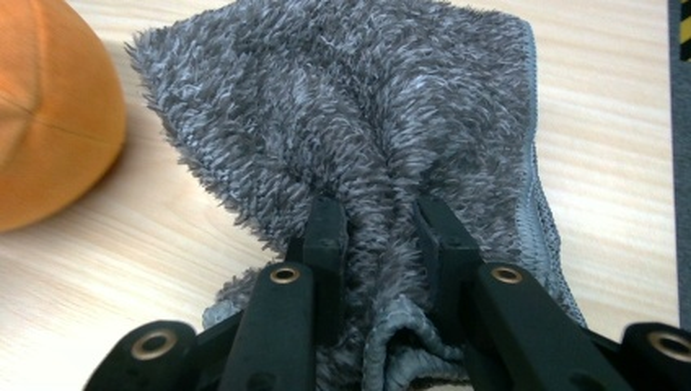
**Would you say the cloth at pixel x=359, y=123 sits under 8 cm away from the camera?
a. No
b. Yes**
a

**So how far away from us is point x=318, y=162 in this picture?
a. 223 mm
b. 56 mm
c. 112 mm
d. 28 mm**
c

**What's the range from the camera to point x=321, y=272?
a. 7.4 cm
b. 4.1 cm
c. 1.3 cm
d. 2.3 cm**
a

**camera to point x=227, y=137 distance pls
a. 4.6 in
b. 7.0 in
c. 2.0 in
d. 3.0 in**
a

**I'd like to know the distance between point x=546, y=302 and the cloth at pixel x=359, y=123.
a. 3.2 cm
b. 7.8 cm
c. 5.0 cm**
b

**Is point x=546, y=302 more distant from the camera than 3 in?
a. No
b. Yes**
a

